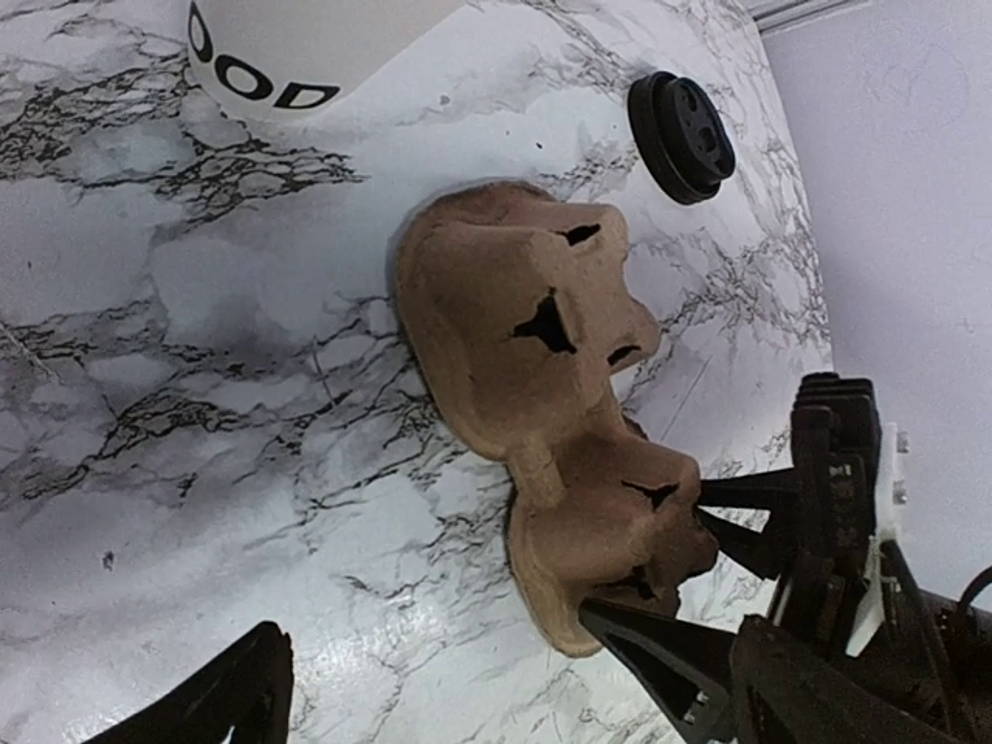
Q: Which way must you shift to be aligned with the black lid at 676,124: left or right?
A: Should be right.
Q: how far is the black lid at 676,124 off the gripper line vertically in the hand cam
Report lengths in cm.
A: Go 11 cm up.
Q: How far ahead of the fingertips, in the direction they point, is the black lid at 676,124, in cm?
A: I'd say 24 cm.
